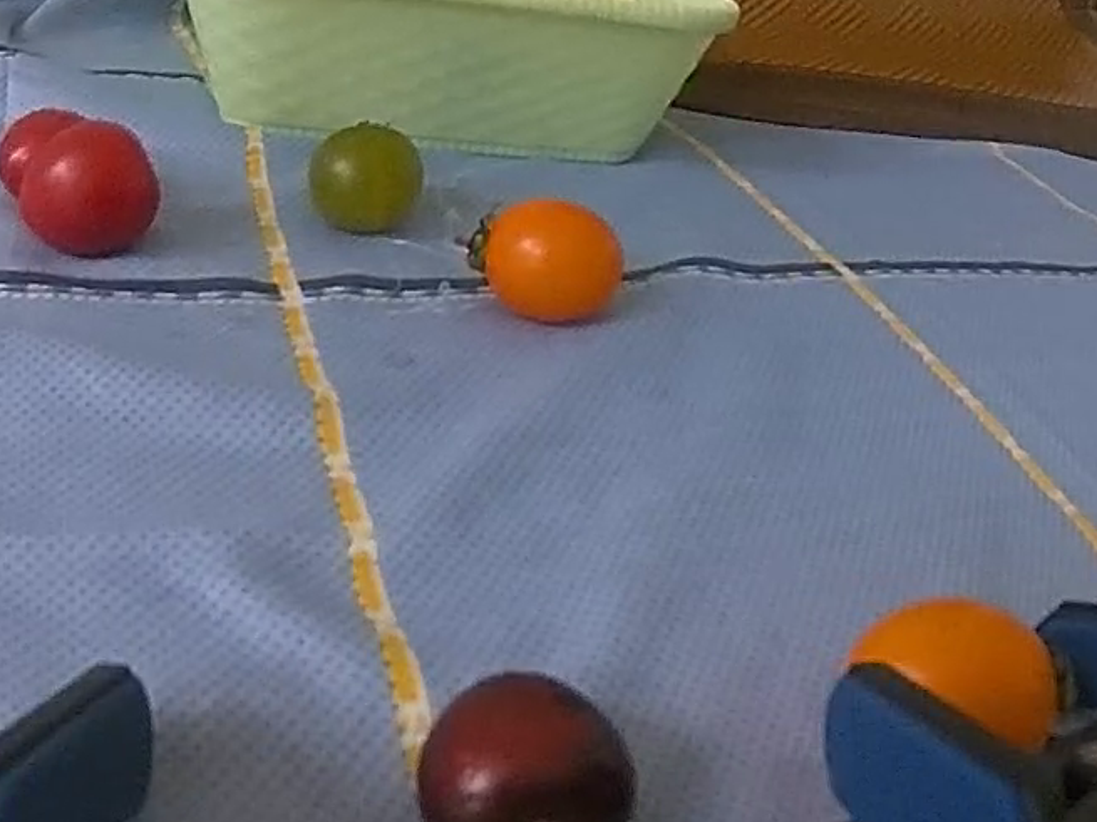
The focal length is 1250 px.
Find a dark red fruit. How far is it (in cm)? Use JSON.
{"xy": [526, 767], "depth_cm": 14.4}
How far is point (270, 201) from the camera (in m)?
0.301
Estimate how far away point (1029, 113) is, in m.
0.532
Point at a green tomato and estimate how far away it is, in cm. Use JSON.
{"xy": [364, 176], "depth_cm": 28.7}
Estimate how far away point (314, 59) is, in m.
0.328
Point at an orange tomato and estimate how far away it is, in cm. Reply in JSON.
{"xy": [553, 256], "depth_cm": 26.5}
